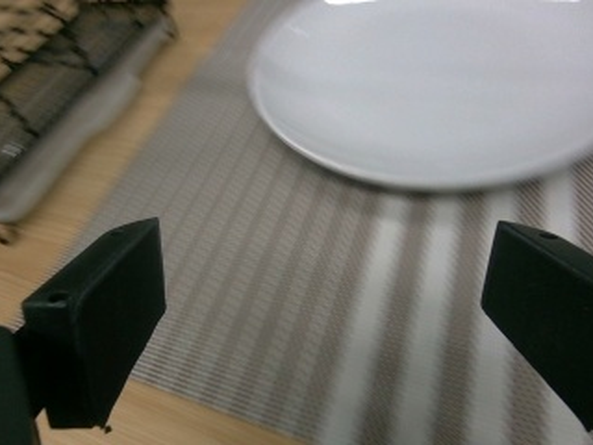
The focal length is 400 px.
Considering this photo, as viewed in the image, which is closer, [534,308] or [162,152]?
[534,308]

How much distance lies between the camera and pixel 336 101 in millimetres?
238

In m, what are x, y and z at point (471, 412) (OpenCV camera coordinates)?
(0.059, 0.065, 0.138)

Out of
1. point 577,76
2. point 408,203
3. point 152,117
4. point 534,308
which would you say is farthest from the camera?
point 152,117

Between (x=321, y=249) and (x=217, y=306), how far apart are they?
53 mm

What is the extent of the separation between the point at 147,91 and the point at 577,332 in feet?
0.930

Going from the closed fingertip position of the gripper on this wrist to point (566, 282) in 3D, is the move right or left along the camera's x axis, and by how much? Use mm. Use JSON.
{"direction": "right", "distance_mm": 44}

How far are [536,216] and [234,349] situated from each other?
14.2 centimetres

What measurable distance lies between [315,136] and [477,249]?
97 mm

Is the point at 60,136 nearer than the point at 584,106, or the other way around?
the point at 584,106

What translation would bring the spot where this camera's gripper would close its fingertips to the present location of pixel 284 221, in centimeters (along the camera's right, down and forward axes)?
(-1.1, -0.7, 8.4)

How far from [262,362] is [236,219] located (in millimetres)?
73

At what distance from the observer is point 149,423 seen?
0.495 feet

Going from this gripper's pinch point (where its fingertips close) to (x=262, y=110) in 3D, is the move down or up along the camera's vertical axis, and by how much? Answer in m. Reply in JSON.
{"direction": "up", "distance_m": 0.068}

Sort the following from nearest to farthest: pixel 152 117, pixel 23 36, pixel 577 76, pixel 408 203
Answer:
pixel 408 203 → pixel 577 76 → pixel 152 117 → pixel 23 36

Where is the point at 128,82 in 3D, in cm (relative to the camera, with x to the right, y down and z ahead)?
(-11.4, -9.5, 26.9)

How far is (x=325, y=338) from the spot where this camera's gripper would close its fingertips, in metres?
0.062

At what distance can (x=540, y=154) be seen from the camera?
0.179 meters

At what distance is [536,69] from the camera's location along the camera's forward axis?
22.7 centimetres

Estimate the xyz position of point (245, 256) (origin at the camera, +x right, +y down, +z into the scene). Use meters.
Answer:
(-0.024, 0.016, 0.188)

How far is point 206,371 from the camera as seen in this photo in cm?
15.9

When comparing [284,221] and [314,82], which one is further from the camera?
[314,82]

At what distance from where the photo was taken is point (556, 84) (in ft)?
0.713

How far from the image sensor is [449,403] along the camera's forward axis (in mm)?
141

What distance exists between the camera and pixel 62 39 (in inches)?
12.63

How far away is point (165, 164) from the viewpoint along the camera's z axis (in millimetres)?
234

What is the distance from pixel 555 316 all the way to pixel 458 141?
0.479 feet
